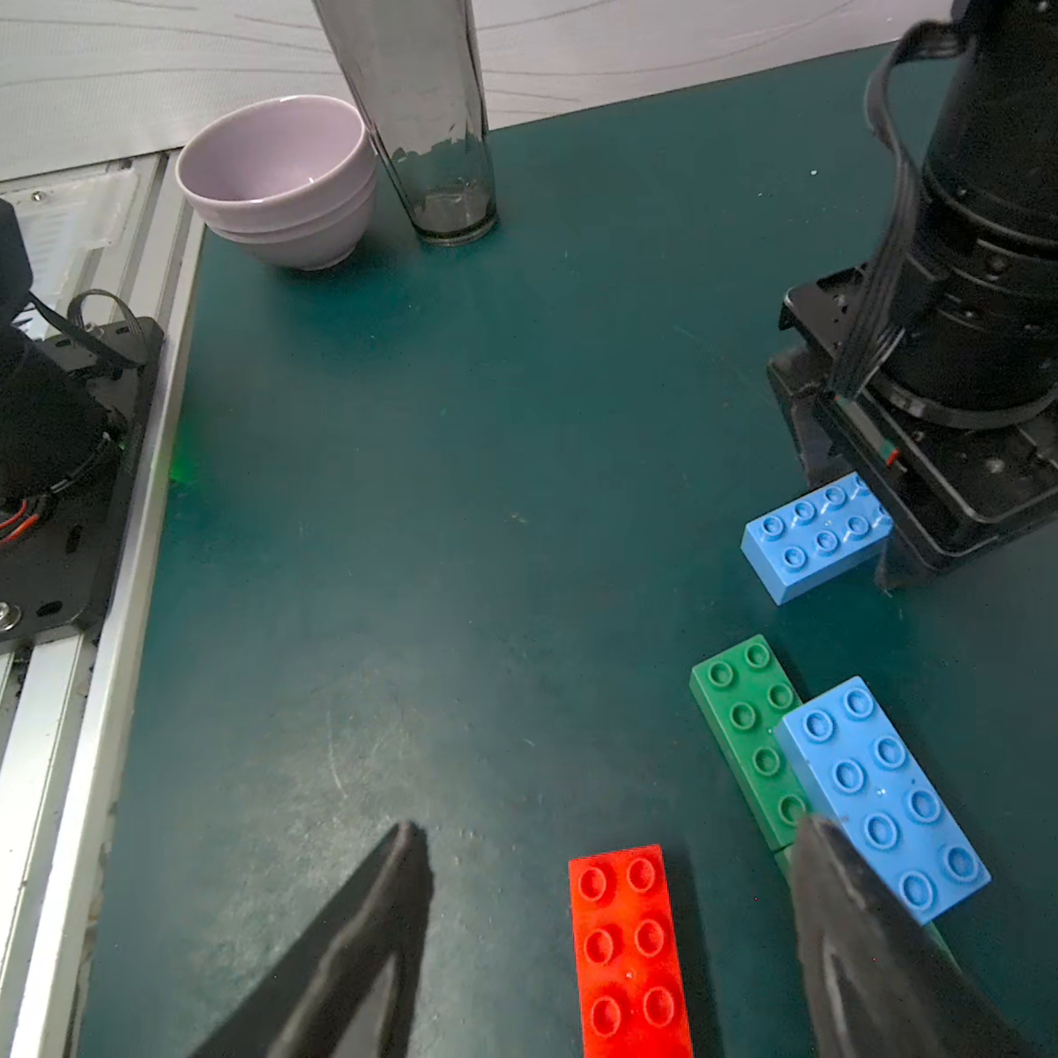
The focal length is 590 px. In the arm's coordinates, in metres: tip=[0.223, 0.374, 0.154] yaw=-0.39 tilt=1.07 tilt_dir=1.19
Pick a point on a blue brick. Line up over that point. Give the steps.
Blue brick: pixel (854, 765)
Going straight down, the gripper lands at: (607, 921)
Gap right in the image: about 0.083 m
Gap up in the image: about 0.041 m
Image right, in the arm's axes = (cos(yaw), sin(yaw)) = (cos(-0.39), sin(-0.39)) = (0.925, -0.380)
Image up, in the arm's axes = (-sin(yaw), cos(yaw)) = (0.380, 0.925)
Move = gap right * image right + gap up * image up = 0.083 * (0.925, -0.380) + 0.041 * (0.380, 0.925) = (0.092, 0.006) m
Goal = tip + move = (0.223, 0.374) + (0.092, 0.006) = (0.315, 0.380) m
Distance to move = sqrt(0.092^2 + 0.006^2) = 0.092 m
Lined up already (within 0.02 m)? 0.092 >= 0.02, so no
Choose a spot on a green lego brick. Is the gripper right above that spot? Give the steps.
Green lego brick: pixel (742, 689)
Going straight down, the gripper lands at: (607, 921)
Gap right in the image: about 0.054 m
Gap up in the image: about 0.073 m
Image right, in the arm's axes = (cos(yaw), sin(yaw)) = (cos(-0.39), sin(-0.39)) = (0.925, -0.380)
Image up, in the arm's axes = (-sin(yaw), cos(yaw)) = (0.380, 0.925)
Move = gap right * image right + gap up * image up = 0.054 * (0.925, -0.380) + 0.073 * (0.380, 0.925) = (0.078, 0.047) m
Goal = tip + move = (0.223, 0.374) + (0.078, 0.047) = (0.301, 0.421) m
Distance to move = sqrt(0.078^2 + 0.047^2) = 0.091 m
Lined up (within 0.02 m)? 0.091 >= 0.02, so no
